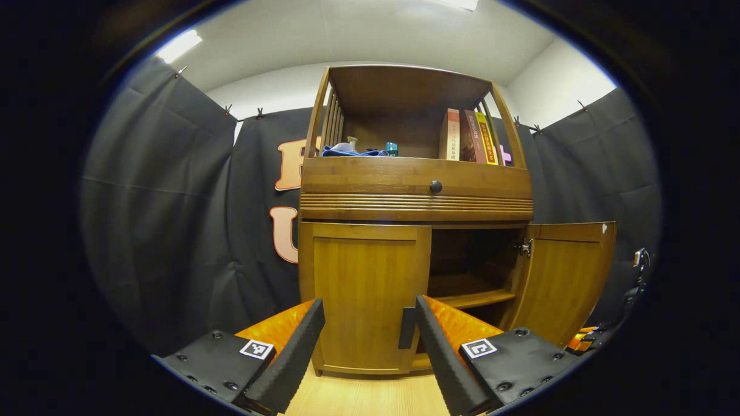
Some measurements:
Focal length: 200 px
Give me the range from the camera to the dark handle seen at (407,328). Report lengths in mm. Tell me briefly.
Estimated at 369 mm.

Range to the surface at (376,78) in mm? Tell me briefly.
Somewhere near 571 mm.

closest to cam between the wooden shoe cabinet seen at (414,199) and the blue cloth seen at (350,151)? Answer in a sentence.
The closer one is the wooden shoe cabinet.

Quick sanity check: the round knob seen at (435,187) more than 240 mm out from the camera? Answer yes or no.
Yes.

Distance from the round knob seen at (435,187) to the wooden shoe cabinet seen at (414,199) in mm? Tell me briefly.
Close to 52 mm.

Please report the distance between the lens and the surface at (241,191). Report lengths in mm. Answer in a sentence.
The depth is 951 mm.

